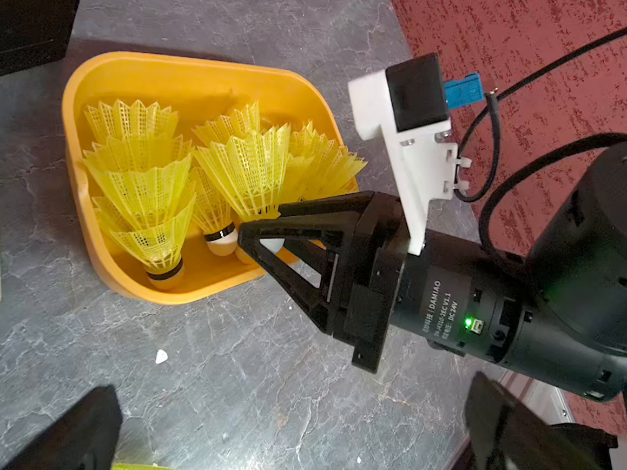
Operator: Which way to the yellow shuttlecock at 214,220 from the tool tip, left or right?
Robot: Easy: left.
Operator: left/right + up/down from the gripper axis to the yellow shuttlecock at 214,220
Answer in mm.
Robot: Aligning the claw with the yellow shuttlecock at 214,220 in the end effector's frame takes 63 millimetres to the left and 60 millimetres down.
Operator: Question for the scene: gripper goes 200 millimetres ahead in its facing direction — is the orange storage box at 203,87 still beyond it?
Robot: yep
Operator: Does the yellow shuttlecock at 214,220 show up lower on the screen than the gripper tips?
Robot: Nope.
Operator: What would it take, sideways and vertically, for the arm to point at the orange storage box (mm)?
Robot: Translate 77 millimetres to the left and 23 millimetres up.
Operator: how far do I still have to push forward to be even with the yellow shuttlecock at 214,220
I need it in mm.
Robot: Roughly 188 millimetres ahead of the tips.
